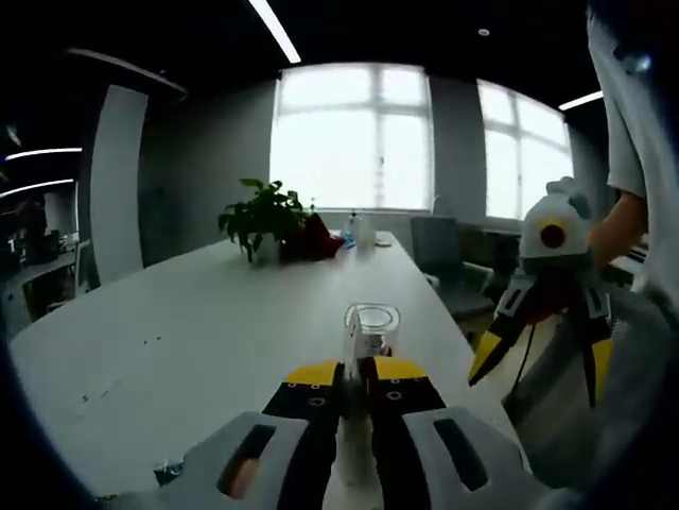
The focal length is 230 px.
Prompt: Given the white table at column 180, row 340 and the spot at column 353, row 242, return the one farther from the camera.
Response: The spot at column 353, row 242.

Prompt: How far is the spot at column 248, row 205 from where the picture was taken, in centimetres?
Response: 80.5 centimetres.

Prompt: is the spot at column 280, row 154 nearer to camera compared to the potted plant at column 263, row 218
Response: No.

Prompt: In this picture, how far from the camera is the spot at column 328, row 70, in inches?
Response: 79.1 inches.

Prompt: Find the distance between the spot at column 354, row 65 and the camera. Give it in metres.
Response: 1.966 metres.

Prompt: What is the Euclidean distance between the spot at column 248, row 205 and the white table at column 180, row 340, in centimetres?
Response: 59.6 centimetres.

